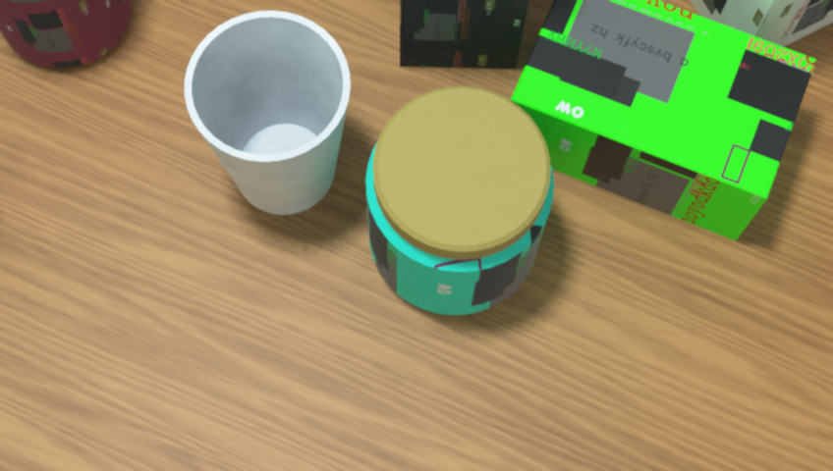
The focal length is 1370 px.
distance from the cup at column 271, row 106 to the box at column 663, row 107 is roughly 19 cm
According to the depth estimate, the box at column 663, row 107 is 64 cm from the camera.
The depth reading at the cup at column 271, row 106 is 68 cm.
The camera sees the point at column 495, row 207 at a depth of 58 cm.
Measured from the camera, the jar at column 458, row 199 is 58 cm away.
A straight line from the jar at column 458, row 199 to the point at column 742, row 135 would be 14 cm long.
